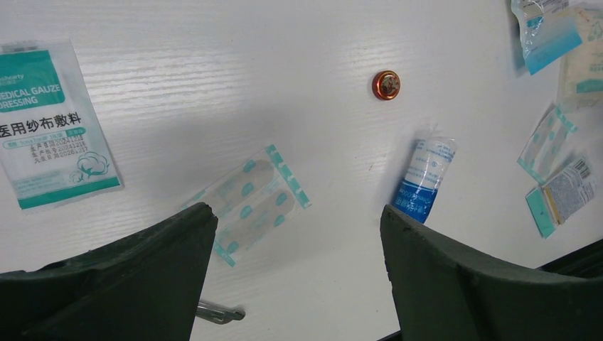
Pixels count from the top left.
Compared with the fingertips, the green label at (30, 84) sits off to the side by 16cm to the left.
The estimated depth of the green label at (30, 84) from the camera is 19cm.
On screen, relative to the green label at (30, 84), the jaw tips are lower.
